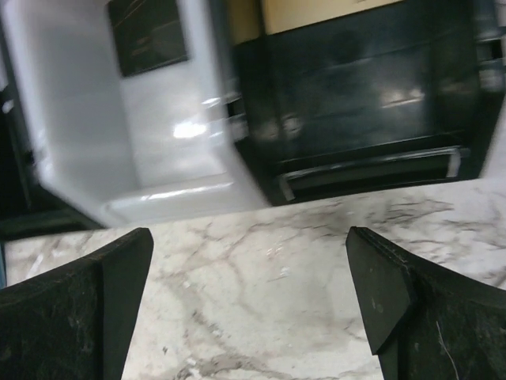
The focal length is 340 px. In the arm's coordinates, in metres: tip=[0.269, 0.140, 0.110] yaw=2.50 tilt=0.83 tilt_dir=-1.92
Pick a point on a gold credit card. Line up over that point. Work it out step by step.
Gold credit card: pixel (287, 17)
Going straight down, the gripper lands at: (296, 206)
Offset right in the picture ≈ -0.005 m
Offset up in the picture ≈ 0.125 m
Picture right, in the arm's axes = (cos(yaw), sin(yaw)) = (cos(2.50), sin(2.50)) = (-0.801, 0.598)
Picture up, in the arm's axes = (-sin(yaw), cos(yaw)) = (-0.598, -0.801)
Move = offset right × picture right + offset up × picture up = -0.005 × (-0.801, 0.598) + 0.125 × (-0.598, -0.801) = (-0.071, -0.103) m
Target = tip + move = (0.269, 0.140) + (-0.071, -0.103) = (0.198, 0.037) m
Distance to move = √((-0.071)² + (-0.103)²) = 0.125 m
Lined up before the move (within 0.02 m)? 0.125 ≥ 0.02, so no
